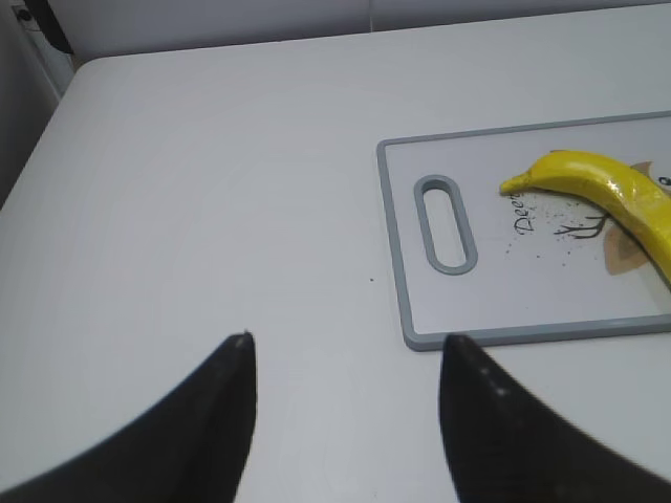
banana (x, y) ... (x=613, y=194)
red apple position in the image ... not found
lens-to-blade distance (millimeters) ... not in the image
